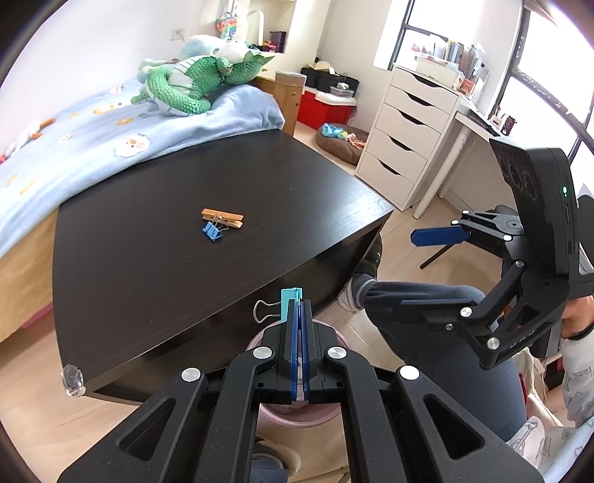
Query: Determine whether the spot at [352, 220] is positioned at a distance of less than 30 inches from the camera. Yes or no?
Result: yes
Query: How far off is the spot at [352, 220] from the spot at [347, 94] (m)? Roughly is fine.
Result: 1.57 meters
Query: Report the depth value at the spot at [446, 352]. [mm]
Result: 235 millimeters
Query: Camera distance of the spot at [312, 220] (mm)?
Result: 348 millimeters
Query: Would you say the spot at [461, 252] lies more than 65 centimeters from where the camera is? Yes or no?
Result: yes
